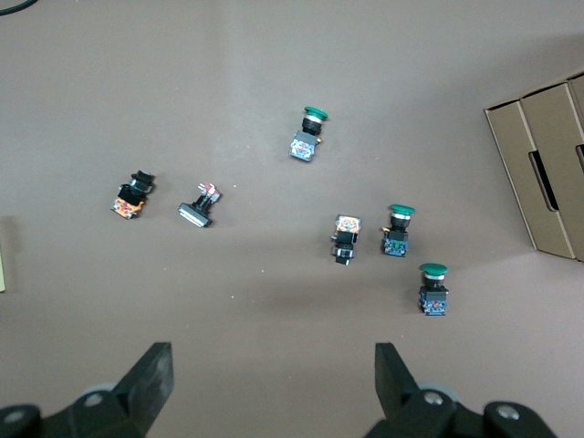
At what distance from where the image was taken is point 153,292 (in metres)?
0.586

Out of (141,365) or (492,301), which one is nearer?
(141,365)

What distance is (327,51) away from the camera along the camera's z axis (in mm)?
540

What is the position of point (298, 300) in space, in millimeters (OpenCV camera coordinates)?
(7, 132, 580)

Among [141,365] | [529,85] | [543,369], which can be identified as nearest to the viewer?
[141,365]

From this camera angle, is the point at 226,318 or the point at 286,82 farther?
the point at 226,318

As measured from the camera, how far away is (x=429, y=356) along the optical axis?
0.582 m

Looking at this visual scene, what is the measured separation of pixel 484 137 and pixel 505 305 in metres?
0.273

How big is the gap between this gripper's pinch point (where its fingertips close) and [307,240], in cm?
40.8

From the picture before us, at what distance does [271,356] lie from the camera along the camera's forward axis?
1.938 ft

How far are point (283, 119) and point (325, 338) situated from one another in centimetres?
36.0

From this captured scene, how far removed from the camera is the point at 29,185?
0.574 metres

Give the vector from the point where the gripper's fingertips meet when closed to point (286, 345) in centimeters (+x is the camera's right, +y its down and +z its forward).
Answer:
(-0.3, 14.9, 42.4)

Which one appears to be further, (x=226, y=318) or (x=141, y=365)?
(x=226, y=318)

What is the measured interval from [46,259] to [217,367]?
0.340 metres

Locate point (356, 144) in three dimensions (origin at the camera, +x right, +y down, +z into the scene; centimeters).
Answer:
(9.7, -11.9, 55.3)

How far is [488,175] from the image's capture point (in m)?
0.552

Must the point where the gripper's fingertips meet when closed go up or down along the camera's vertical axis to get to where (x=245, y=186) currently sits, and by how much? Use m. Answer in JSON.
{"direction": "up", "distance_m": 0.114}

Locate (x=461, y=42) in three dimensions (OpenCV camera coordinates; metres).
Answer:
(0.254, -0.271, 0.533)

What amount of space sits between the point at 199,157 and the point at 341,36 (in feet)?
0.947

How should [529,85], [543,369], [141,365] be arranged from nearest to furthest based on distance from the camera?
[141,365] → [529,85] → [543,369]

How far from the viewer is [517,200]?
553 millimetres

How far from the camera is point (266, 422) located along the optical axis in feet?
1.978

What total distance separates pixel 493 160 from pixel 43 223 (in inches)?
28.94

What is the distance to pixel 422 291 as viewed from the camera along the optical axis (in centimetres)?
56.1

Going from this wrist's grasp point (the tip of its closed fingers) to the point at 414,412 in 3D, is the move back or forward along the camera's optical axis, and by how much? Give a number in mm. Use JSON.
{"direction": "back", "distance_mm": 66}

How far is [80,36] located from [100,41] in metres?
0.033
